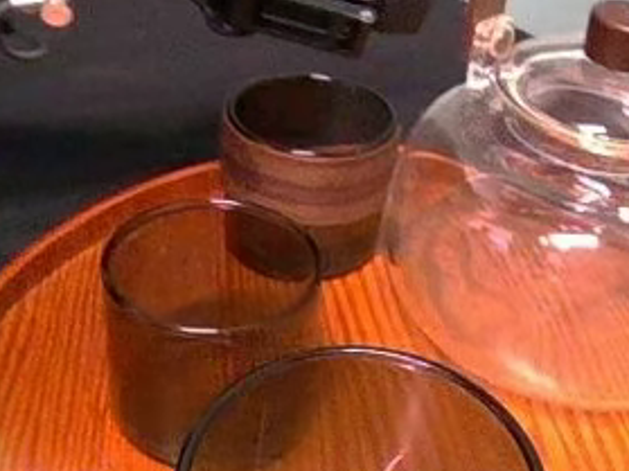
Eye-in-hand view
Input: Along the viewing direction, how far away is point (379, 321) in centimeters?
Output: ~33.9 cm.
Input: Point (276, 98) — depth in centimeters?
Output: ~37.0 cm.
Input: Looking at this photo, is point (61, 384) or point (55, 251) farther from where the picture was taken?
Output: Point (55, 251).
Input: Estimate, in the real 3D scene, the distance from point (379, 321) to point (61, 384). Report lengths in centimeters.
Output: ~11.8 cm.
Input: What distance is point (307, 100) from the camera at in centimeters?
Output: ~37.4 cm.
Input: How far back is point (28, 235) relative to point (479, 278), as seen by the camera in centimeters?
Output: ~8.5 cm.
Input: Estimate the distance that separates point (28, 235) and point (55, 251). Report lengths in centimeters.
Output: ~3.5 cm.
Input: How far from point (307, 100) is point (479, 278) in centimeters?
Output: ~12.3 cm.
